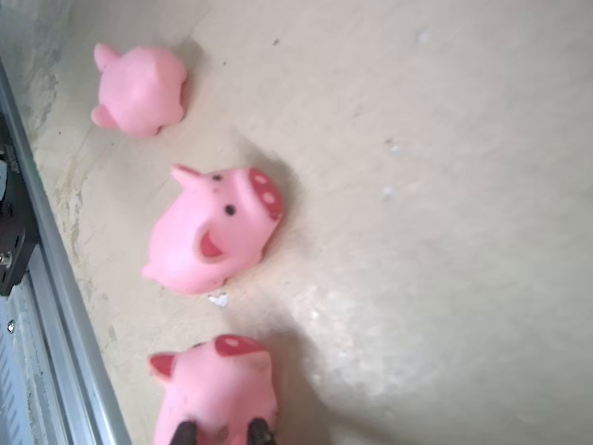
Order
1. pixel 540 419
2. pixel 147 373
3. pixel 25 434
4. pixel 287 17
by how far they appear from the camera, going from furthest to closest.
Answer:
pixel 25 434 → pixel 147 373 → pixel 287 17 → pixel 540 419

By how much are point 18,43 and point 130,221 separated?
1.006 ft

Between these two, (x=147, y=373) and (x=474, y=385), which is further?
(x=147, y=373)

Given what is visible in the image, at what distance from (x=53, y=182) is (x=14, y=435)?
0.174 meters

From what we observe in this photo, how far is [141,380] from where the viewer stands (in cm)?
14.6

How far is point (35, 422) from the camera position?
0.651ft

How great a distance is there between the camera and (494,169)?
0.086 metres

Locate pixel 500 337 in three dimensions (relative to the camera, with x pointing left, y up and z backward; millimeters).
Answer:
(-40, -22, -82)

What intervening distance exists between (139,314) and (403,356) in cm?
11.4

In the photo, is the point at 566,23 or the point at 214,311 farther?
the point at 214,311

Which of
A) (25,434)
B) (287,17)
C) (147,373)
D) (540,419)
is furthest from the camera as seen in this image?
(25,434)

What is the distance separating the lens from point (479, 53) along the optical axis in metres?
0.091

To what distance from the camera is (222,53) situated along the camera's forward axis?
140mm

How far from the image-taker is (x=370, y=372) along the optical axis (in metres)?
0.094

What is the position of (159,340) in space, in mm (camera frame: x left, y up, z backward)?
(59, -47, -142)

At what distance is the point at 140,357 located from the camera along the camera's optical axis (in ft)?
0.487

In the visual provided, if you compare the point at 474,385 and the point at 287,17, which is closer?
the point at 474,385

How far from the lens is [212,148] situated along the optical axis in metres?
0.137

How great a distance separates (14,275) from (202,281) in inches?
9.32

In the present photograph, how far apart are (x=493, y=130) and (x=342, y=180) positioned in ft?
0.113

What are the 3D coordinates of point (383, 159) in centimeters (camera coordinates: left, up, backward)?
(-2.1, 1.5, -10.0)

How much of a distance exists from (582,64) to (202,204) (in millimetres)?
84

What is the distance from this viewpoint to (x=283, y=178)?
4.58 inches
